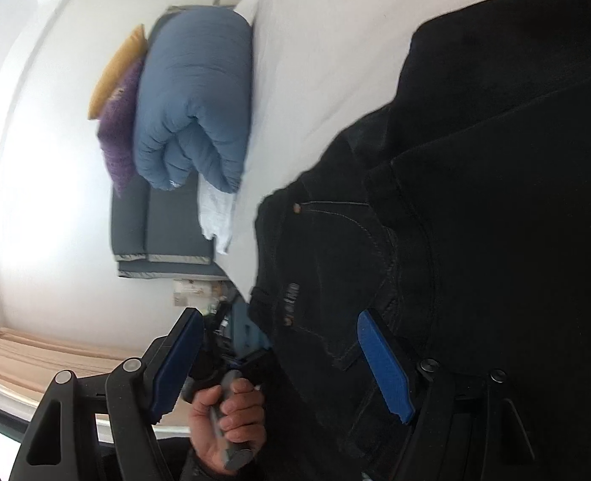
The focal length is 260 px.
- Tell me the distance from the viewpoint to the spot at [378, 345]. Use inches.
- It's about 3.4in away.
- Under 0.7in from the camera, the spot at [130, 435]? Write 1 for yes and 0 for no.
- 0
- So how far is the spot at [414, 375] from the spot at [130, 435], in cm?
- approx 8.1cm
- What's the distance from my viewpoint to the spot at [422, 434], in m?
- Roughly 0.044m.
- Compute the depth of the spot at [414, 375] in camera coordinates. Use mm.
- 67mm or so.
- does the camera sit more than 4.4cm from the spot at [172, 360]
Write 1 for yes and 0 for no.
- 1
